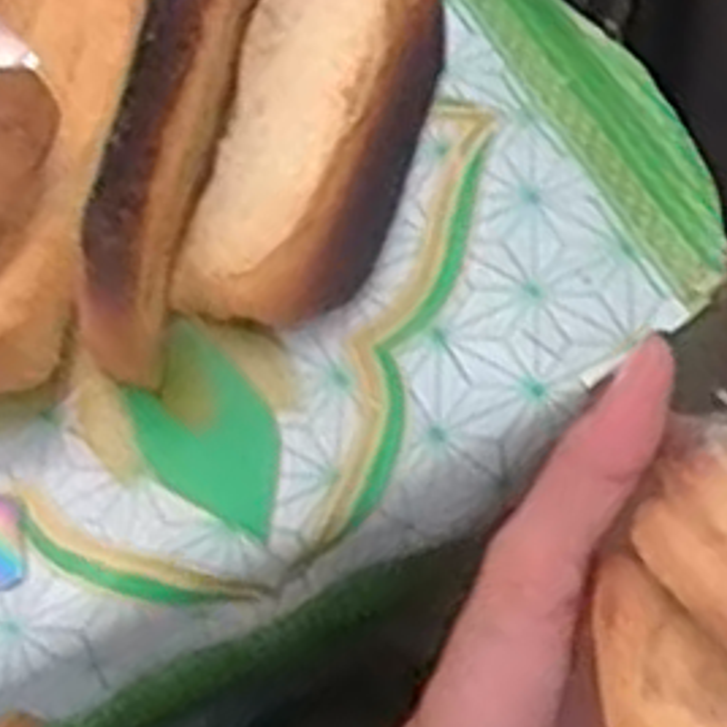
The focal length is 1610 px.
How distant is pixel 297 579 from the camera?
0.367 metres

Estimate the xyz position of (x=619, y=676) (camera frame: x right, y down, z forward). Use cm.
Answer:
(5.4, 6.6, 33.8)

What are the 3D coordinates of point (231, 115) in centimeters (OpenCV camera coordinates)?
(-3.2, -6.0, 39.0)

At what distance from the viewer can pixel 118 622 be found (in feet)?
1.123

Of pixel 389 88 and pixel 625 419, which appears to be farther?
pixel 389 88

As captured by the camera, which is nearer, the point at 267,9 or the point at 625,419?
the point at 625,419

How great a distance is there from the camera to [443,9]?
41.8 centimetres

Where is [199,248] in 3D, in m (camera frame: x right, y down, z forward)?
(-0.038, -0.026, 0.368)

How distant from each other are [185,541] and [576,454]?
87 mm

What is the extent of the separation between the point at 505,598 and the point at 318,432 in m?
0.055

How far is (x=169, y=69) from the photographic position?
14.43 inches

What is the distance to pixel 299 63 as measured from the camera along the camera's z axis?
39.2cm

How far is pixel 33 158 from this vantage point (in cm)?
36.9

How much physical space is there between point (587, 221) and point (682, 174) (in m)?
0.027

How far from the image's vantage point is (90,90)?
1.300 ft

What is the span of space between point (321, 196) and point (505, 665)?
0.116 metres

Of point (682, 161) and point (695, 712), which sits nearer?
point (695, 712)

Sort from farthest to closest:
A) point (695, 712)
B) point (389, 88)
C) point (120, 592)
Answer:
point (389, 88), point (120, 592), point (695, 712)

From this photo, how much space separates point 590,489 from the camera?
345 millimetres

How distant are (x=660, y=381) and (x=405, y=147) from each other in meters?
0.095

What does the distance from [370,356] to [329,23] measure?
86 millimetres

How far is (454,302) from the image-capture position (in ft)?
1.239

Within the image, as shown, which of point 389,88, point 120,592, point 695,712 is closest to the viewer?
point 695,712
